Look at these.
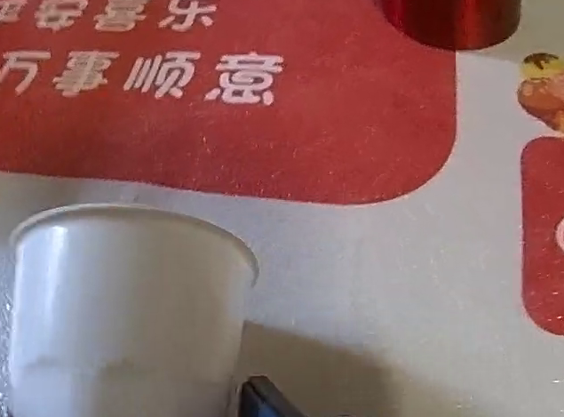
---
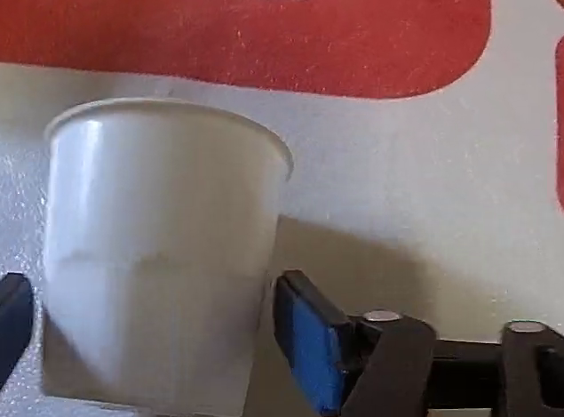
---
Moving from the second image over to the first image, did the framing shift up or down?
up
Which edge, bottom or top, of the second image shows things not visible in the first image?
bottom
